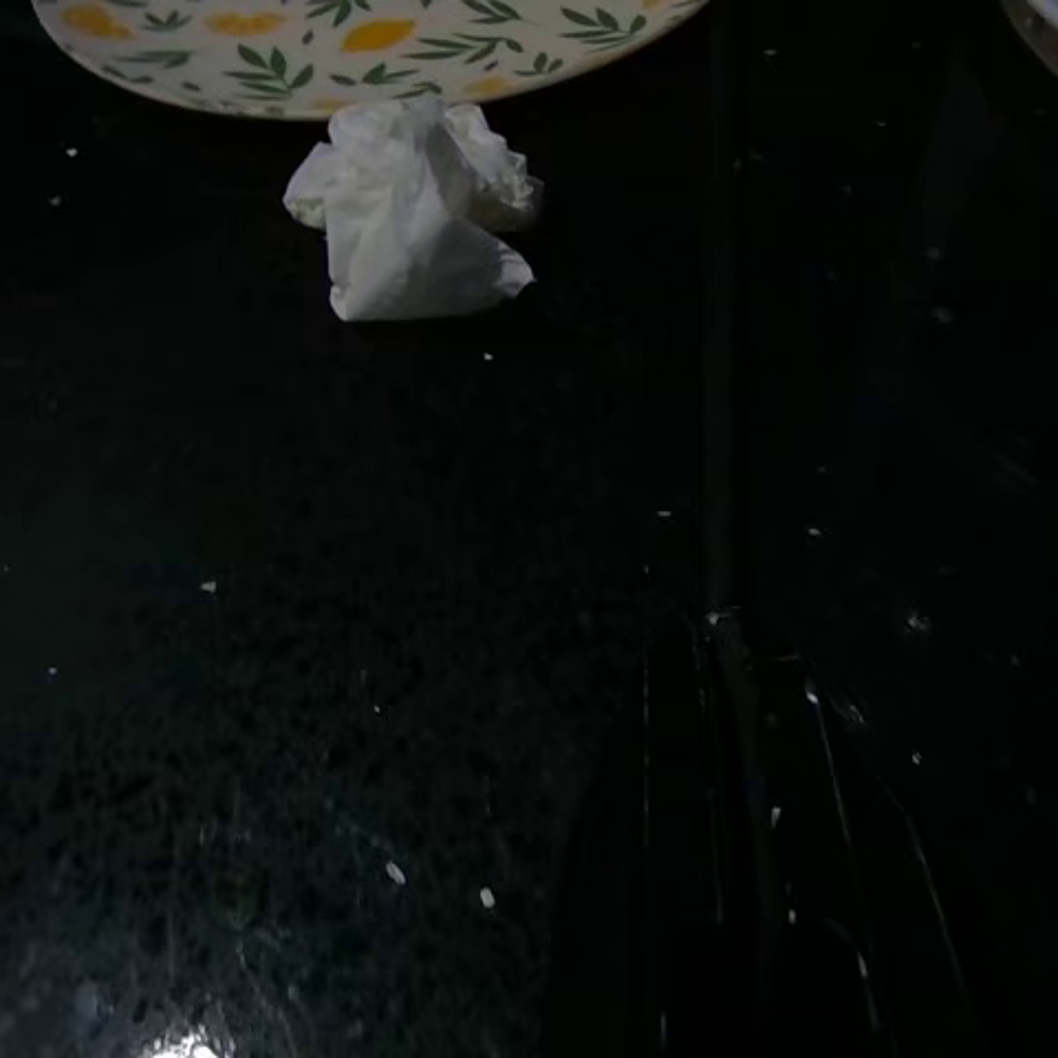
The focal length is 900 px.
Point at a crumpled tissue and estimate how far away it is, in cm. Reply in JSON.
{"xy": [415, 210], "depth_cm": 16.3}
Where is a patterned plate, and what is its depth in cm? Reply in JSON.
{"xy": [333, 36], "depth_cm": 23.5}
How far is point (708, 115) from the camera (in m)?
0.202
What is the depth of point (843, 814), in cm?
7.3
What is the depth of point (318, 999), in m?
0.107
